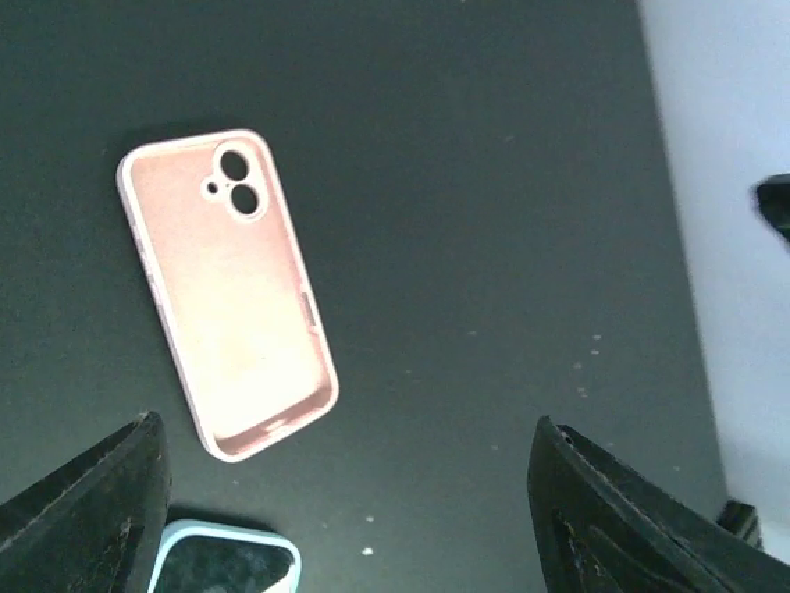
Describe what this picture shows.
A pale pink phone case lies on a dark, speckled surface between two black gripper fingers, with part of a light-blue-rimmed object at the bottom edge.

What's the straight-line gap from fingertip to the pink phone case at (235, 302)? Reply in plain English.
Distance is 18.1 centimeters.

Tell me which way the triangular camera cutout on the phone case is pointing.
The camera cutout isn't triangular; it's rounded.

